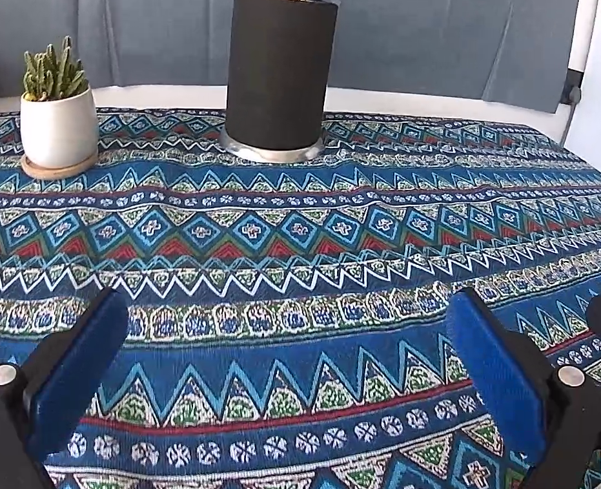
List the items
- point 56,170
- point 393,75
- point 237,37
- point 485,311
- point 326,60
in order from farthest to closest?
point 393,75 > point 326,60 > point 237,37 > point 56,170 > point 485,311

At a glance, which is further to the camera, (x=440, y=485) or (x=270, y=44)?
(x=270, y=44)

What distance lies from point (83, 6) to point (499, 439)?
664 mm

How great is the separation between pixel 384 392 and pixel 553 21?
2.773ft

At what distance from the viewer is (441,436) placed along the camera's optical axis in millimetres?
175

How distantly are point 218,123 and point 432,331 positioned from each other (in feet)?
1.171

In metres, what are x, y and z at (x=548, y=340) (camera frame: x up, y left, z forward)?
(-0.072, -0.169, 0.231)

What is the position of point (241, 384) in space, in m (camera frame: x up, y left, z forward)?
(-0.072, 0.029, 0.191)

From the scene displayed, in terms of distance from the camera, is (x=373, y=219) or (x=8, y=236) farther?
(x=373, y=219)

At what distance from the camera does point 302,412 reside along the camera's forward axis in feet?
0.598

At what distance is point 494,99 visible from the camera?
0.703 m

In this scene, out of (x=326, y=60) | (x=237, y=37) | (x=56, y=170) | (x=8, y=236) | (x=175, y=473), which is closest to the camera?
(x=175, y=473)

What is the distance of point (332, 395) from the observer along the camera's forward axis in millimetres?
193

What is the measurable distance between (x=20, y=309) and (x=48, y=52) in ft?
0.751

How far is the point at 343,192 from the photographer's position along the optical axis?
36.2 centimetres

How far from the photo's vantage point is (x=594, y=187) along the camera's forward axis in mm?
465

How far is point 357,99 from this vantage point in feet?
2.089

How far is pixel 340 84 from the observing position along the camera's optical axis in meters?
0.615

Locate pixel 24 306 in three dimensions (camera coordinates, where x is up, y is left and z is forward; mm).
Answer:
(-45, 165, 198)

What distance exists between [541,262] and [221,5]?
52.5 centimetres

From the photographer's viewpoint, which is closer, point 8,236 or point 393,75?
point 8,236

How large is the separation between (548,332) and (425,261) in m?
0.108

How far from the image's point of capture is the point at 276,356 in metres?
0.209
